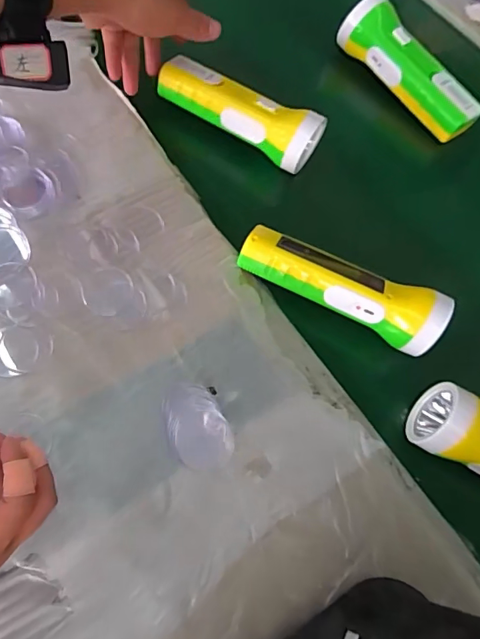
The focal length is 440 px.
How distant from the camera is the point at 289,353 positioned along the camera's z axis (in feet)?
1.262

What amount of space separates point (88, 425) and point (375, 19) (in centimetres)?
49.4

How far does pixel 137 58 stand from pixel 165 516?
0.439 meters

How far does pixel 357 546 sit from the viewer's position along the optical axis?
1.081 feet

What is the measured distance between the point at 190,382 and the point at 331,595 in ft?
0.592

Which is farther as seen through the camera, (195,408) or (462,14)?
(462,14)

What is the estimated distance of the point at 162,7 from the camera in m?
0.386

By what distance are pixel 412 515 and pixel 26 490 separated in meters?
0.279

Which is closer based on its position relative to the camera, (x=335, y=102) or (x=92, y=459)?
(x=92, y=459)

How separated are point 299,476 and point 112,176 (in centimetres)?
31.4

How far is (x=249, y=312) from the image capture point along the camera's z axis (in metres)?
0.391

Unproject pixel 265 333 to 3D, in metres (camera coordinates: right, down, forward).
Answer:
(0.015, 0.016, 0.387)

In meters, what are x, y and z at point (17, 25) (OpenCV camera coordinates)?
(-0.170, -0.218, 0.319)

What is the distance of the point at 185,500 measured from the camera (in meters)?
0.315

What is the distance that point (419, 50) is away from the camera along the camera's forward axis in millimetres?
514

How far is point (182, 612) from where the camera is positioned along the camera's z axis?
0.287 meters

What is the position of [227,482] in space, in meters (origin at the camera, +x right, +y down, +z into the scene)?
(-0.014, 0.125, 0.327)

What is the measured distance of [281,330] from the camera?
39.4cm

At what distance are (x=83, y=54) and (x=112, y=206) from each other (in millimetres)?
201

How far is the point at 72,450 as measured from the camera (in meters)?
0.310

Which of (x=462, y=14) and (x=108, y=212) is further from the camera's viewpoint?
(x=462, y=14)

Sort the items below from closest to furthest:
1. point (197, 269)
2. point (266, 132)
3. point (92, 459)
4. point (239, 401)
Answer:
point (92, 459) < point (239, 401) < point (197, 269) < point (266, 132)

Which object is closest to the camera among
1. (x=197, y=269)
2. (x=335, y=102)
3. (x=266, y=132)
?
(x=197, y=269)
